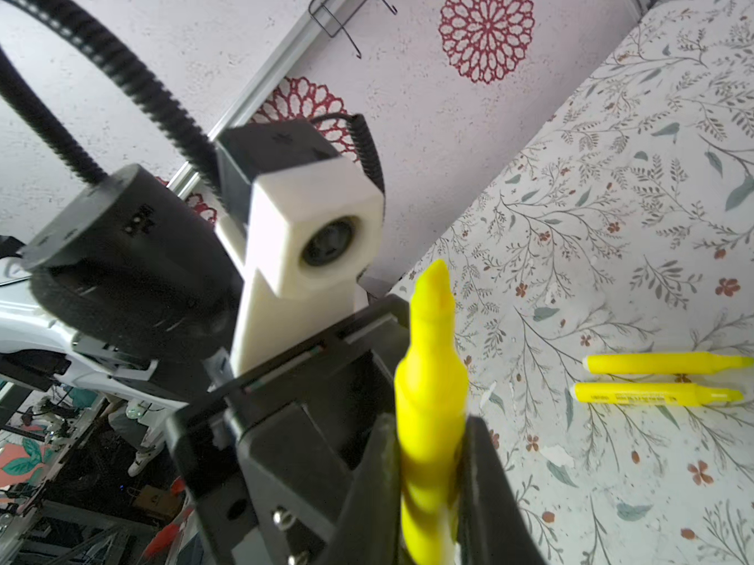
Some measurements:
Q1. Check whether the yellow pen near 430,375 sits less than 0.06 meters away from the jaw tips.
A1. Yes

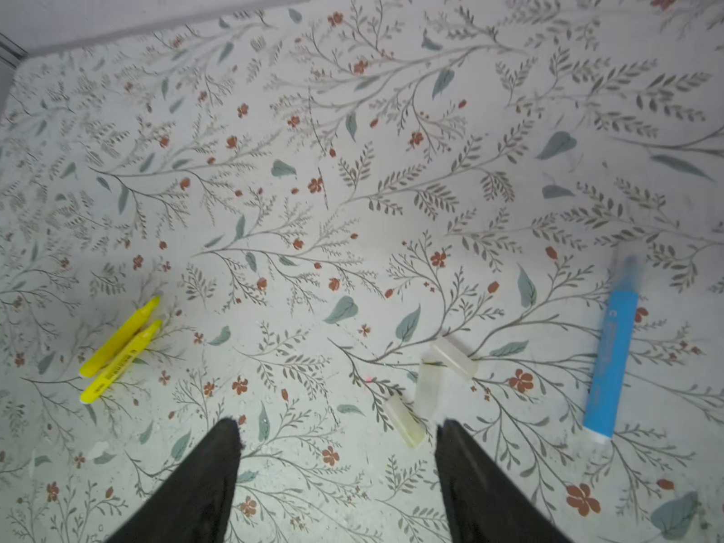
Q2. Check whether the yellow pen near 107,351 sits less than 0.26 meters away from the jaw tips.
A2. No

